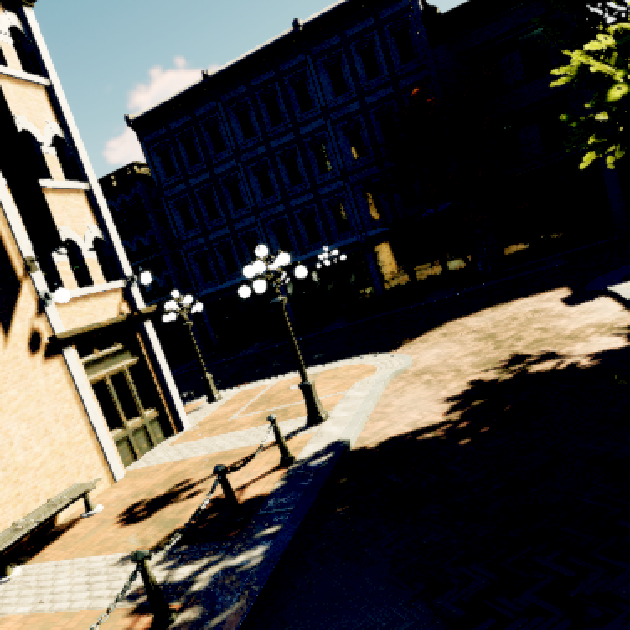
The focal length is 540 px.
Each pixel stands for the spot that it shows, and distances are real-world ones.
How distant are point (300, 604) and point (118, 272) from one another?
10.6 m

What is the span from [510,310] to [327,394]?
6967 millimetres

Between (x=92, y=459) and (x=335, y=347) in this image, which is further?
(x=335, y=347)

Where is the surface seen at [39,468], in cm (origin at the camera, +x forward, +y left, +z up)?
(949, 522, -290)

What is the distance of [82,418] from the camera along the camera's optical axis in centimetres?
1086

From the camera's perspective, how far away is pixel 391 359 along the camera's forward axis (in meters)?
15.0

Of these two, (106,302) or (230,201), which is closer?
(106,302)

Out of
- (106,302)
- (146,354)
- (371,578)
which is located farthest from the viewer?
(146,354)

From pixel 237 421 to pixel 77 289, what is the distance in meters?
4.88

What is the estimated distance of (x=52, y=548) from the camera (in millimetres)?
8299

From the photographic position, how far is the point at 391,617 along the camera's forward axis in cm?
453

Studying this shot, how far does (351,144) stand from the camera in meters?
27.1

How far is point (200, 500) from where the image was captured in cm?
847

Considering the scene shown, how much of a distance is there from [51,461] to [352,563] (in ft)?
22.8

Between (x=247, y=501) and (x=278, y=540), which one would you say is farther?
(x=247, y=501)

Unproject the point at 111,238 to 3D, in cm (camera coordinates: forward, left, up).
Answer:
(1351, 519, 187)

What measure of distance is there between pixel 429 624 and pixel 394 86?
25252 millimetres

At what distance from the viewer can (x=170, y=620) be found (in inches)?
201

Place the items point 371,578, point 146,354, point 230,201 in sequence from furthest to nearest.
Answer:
point 230,201, point 146,354, point 371,578

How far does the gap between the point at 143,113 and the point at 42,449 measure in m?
23.6

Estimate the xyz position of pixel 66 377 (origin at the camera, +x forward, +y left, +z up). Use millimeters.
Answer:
(10789, 5237, -1337)

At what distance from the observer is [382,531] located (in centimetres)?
603

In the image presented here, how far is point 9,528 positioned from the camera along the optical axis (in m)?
8.14
